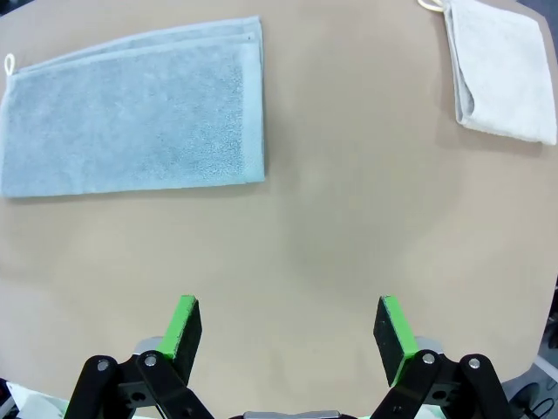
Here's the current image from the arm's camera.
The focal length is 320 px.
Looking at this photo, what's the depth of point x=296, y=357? 34.8 centimetres
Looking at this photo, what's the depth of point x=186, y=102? 30.0 centimetres
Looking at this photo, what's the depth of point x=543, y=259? 34.4 centimetres
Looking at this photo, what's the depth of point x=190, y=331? 11.9 centimetres
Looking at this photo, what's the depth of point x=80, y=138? 30.0 centimetres
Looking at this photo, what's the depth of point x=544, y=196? 33.0 centimetres
